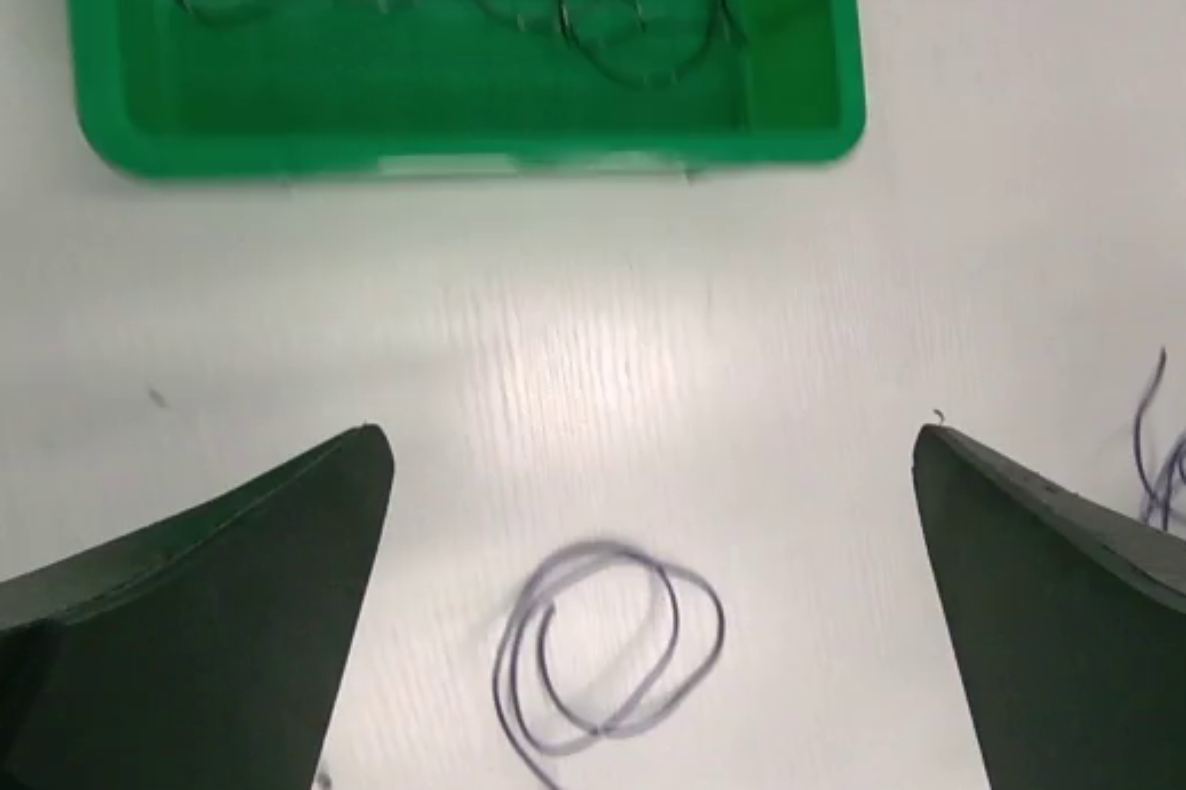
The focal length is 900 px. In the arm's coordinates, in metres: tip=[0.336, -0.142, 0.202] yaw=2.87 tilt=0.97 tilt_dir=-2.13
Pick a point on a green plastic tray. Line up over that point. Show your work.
Green plastic tray: pixel (314, 90)
Spot straight below the gripper: (456, 401)
Offset right in the image ≈ -0.051 m
Offset up in the image ≈ 0.108 m
Image right, in the arm's axes = (cos(yaw), sin(yaw)) = (cos(2.87), sin(2.87)) = (-0.963, 0.268)
Image up, in the arm's axes = (-sin(yaw), cos(yaw)) = (-0.268, -0.963)
Move = offset right · image right + offset up · image up = -0.051 · (-0.963, 0.268) + 0.108 · (-0.268, -0.963) = (0.020, -0.118) m
Goal = tip + move = (0.336, -0.142) + (0.020, -0.118) = (0.356, -0.260) m
Distance to move = √(0.020² + (-0.118)²) = 0.120 m
Lined up already (within 0.02 m)? 0.120 ≥ 0.02, so no
